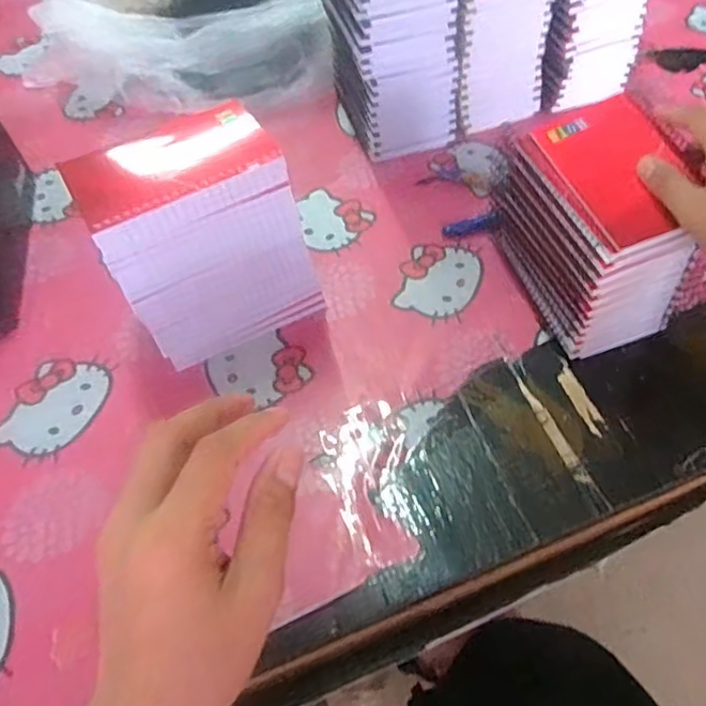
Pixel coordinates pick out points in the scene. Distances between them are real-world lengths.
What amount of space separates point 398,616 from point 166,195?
1.017ft

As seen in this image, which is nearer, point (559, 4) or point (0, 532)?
point (0, 532)

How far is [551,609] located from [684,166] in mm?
1047

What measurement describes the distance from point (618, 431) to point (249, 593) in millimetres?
316

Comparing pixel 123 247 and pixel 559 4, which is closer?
pixel 123 247

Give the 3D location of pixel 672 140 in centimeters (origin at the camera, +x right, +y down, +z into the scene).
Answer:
(22.6, -15.0, 44.5)

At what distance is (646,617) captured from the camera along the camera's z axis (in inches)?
49.35

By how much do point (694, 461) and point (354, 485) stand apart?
0.808ft

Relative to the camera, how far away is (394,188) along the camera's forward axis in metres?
0.657

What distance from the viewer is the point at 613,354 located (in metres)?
0.526

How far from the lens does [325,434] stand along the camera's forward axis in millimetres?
509

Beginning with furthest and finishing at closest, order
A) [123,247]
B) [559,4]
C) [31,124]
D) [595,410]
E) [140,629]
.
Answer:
[31,124]
[559,4]
[595,410]
[123,247]
[140,629]

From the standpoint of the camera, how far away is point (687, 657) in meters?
1.218

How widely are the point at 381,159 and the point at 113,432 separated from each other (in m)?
0.363

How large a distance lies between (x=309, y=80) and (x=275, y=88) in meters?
0.038

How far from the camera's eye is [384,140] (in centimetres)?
66.6

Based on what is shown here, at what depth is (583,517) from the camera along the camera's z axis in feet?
1.482

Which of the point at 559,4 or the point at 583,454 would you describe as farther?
the point at 559,4

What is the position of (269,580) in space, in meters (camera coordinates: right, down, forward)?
(-0.032, 0.092, 0.289)

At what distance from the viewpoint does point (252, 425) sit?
0.314m

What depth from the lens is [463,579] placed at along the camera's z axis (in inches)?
17.62

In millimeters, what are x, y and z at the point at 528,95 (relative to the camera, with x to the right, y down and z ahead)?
(187, -271, 678)

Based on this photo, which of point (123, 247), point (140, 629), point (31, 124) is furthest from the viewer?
point (31, 124)
